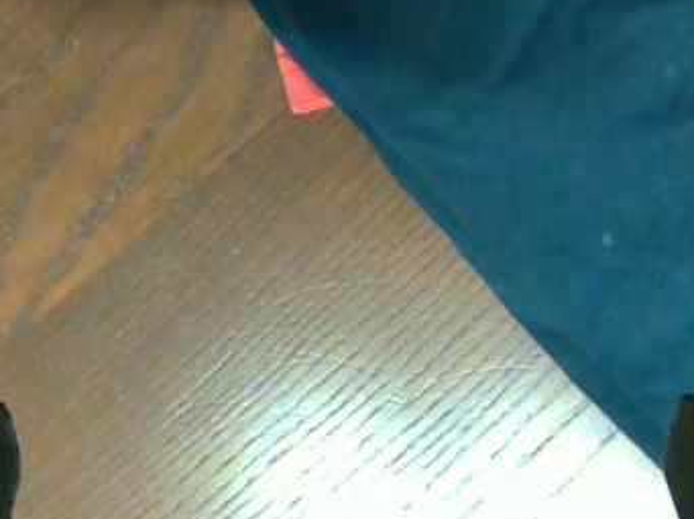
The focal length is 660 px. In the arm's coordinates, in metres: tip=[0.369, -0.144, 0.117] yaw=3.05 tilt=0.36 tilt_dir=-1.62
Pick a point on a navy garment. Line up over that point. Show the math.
Navy garment: pixel (648, 45)
Spot straight below the gripper: (343, 292)
Gap right in the picture ≈ 0.093 m
Gap up in the picture ≈ 0.080 m
Picture right, in the arm's axes = (cos(yaw), sin(yaw)) = (cos(3.05), sin(3.05)) = (-0.996, 0.091)
Picture up, in the arm's axes = (-sin(yaw), cos(yaw)) = (-0.091, -0.996)
Move = gap right × picture right + gap up × picture up = 0.093 × (-0.996, 0.091) + 0.080 × (-0.091, -0.996) = (-0.100, -0.071) m
Target = tip + move = (0.369, -0.144) + (-0.100, -0.071) = (0.269, -0.215) m
Distance to move = √((-0.100)² + (-0.071)²) = 0.123 m
Already lined up (within 0.02 m)? 0.123 ≥ 0.02, so no
